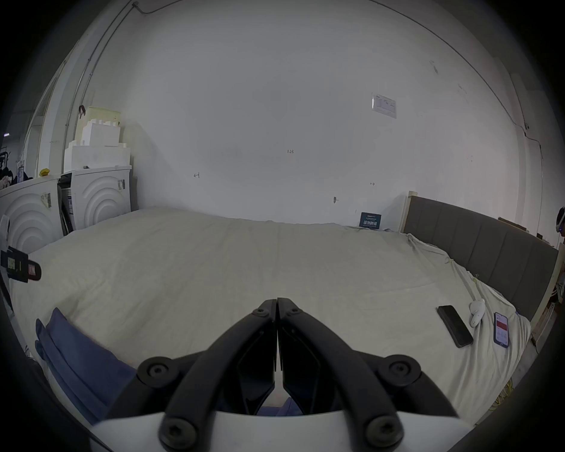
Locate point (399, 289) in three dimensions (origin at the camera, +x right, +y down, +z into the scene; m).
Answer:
(0.366, 0.200, 0.432)

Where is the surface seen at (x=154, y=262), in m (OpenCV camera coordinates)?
(-0.403, 0.115, 0.430)

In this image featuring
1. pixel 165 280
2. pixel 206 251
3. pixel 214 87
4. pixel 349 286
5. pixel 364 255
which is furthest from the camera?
pixel 214 87

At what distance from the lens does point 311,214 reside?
116.4cm

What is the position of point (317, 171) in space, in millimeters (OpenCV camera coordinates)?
(236, -360, 1084)

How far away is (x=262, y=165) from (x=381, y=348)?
1.097 m

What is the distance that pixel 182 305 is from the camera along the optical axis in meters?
0.309

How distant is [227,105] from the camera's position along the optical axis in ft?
3.098

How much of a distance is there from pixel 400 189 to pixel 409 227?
1.006ft

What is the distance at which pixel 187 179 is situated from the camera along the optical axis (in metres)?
1.087

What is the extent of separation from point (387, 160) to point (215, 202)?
129.1 centimetres

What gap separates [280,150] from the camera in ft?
3.426

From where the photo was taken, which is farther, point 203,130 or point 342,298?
point 203,130

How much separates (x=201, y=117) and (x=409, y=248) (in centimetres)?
154.5

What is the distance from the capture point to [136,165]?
103.6cm

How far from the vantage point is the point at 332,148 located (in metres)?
1.038

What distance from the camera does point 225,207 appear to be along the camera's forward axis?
3.756ft

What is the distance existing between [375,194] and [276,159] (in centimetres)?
74.6

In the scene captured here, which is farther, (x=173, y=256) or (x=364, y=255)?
(x=364, y=255)

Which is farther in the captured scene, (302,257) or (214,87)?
(214,87)

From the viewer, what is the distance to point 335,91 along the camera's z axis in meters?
0.917

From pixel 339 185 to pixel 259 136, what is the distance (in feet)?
2.083

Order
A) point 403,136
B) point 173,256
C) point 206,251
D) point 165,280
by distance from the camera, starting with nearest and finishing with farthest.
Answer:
point 165,280 < point 173,256 < point 206,251 < point 403,136
